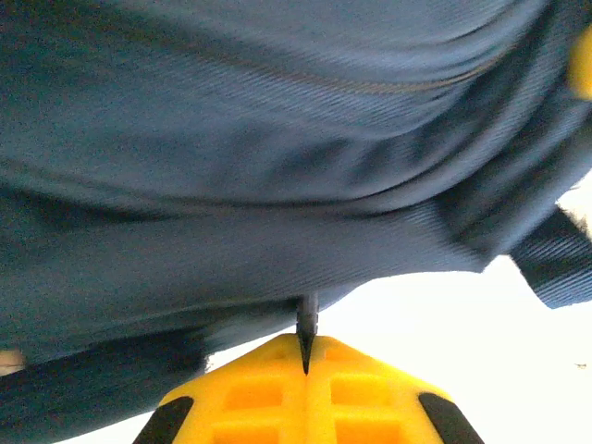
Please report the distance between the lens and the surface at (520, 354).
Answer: 15.4 centimeters.
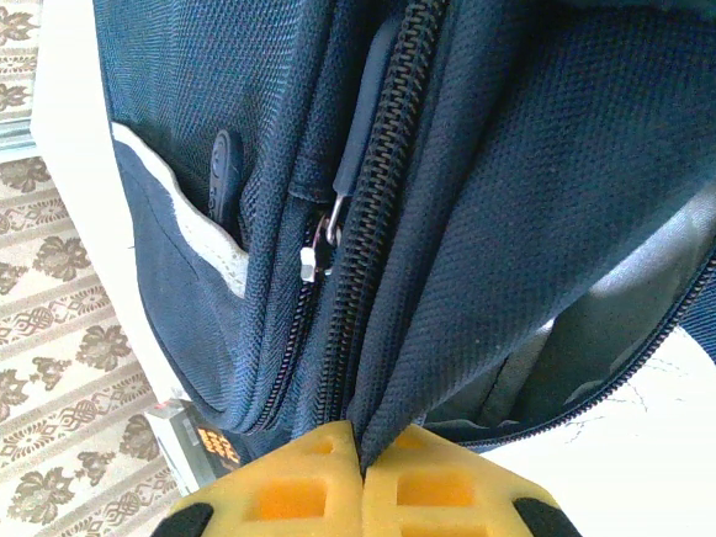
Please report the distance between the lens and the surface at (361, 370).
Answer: 8.3 centimeters.
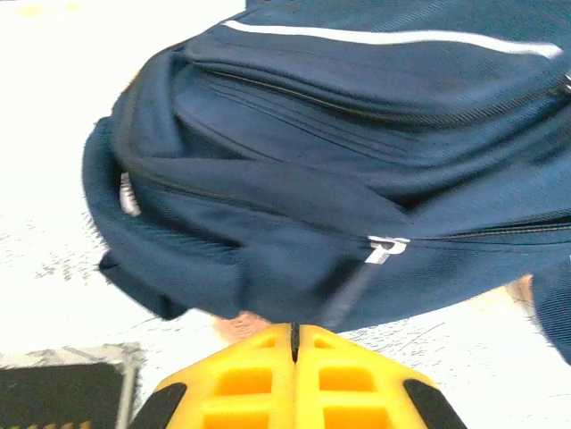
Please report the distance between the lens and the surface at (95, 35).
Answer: 35.6 centimeters.
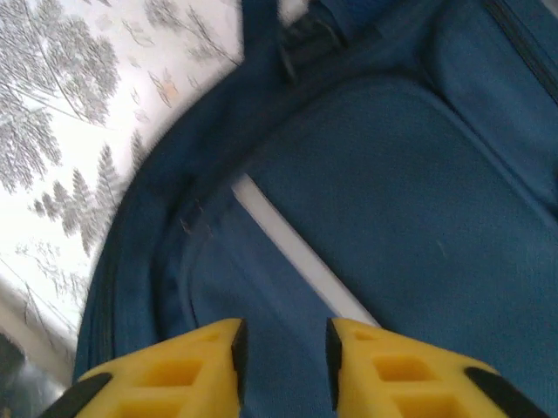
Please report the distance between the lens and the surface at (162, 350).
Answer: 7.3 centimeters.
